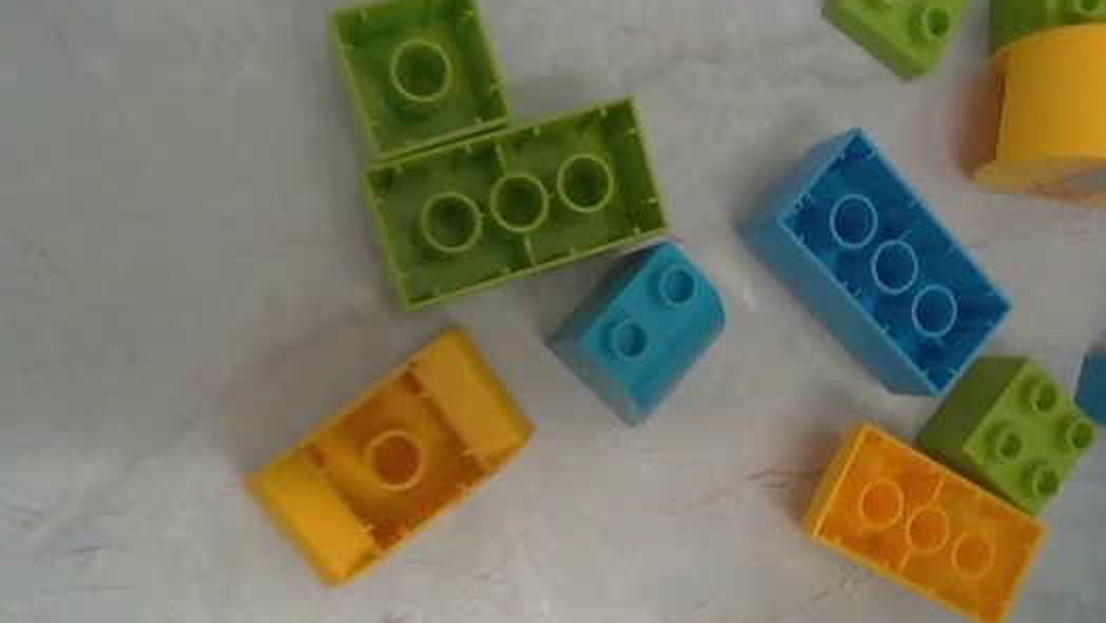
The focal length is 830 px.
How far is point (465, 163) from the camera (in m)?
0.185
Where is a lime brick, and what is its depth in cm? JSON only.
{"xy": [1009, 429], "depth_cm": 21.5}
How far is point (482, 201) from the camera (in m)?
0.189
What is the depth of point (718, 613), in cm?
22.6
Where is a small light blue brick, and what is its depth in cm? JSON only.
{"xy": [845, 231], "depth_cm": 20.9}
